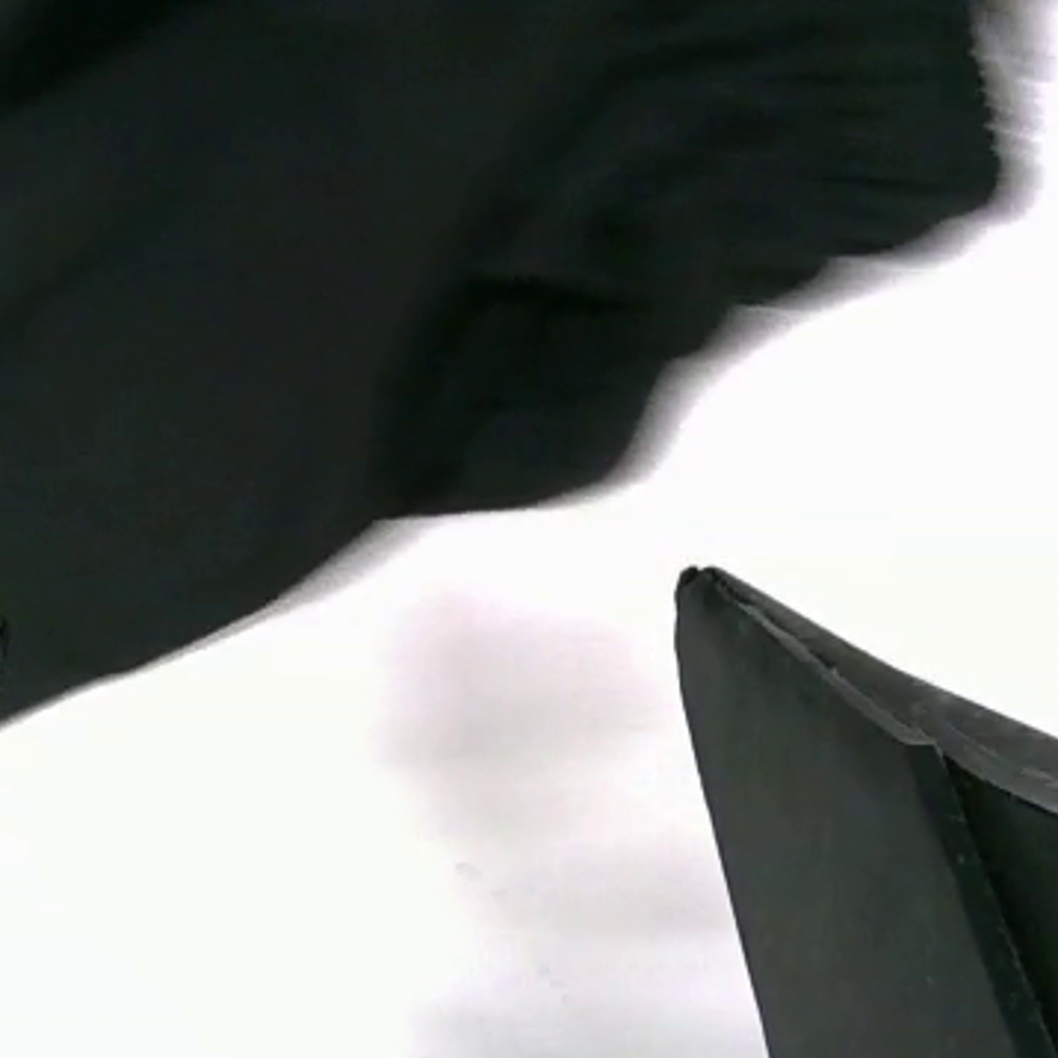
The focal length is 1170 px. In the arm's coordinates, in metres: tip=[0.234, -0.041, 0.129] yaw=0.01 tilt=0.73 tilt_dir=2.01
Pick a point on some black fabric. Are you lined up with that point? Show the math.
Black fabric: pixel (93, 172)
Spot straight below the gripper: (508, 451)
Gap right in the image ~ -0.088 m
Gap up in the image ~ 0.054 m
Image right, in the arm's axes = (cos(yaw), sin(yaw)) = (cos(0.01), sin(0.01)) = (1.000, 0.010)
Image up, in the arm's axes = (-sin(yaw), cos(yaw)) = (-0.010, 1.000)
Move = gap right * image right + gap up * image up = -0.088 * (1.000, 0.010) + 0.054 * (-0.010, 1.000) = (-0.089, 0.053) m
Target = tip + move = (0.234, -0.041) + (-0.089, 0.053) = (0.145, 0.012) m
Length of the move = sqrt((-0.089)**2 + 0.053**2) = 0.104 m
Lined up (within 0.02 m)? 0.104 >= 0.02, so no
